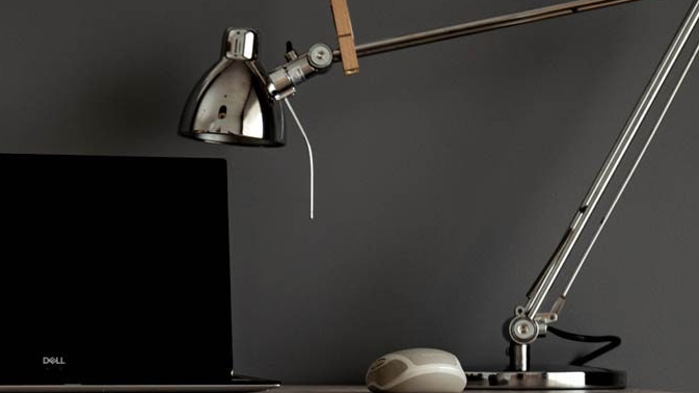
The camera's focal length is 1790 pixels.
The white mouse located at (417,372) is how far from the camera? Answer: It's about 1.58 meters away.
Determine whether the desk lamp located at (265,97) is narrower than 1 meter. Answer yes or no. Answer: Yes
The white mouse located at (417,372) and the laptop located at (50,276): distance? Answer: Best guess: 0.38 meters.
the depth at the desk lamp located at (265,97)? Answer: It's roughly 1.83 meters from the lens.
